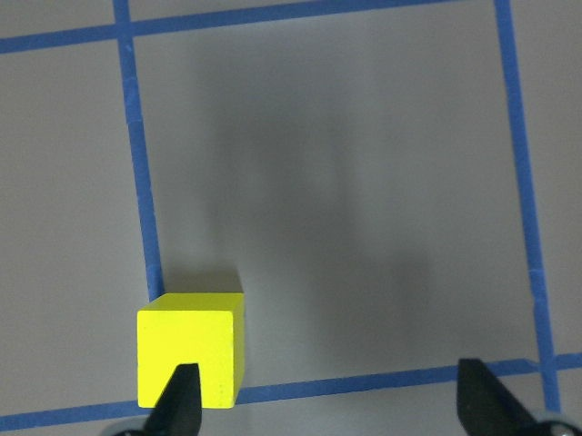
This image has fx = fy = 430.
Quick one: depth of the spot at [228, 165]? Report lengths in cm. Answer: It's about 27.6 centimeters away.
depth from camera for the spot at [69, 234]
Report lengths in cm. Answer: Depth: 27.8 centimeters.
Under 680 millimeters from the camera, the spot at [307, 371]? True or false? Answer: true
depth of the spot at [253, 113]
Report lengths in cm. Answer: Somewhere near 27.5 centimeters.
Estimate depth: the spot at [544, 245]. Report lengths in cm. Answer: The spot at [544, 245] sits about 28.0 centimeters away.
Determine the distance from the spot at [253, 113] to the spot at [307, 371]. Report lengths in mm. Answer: I'd say 173 millimeters.
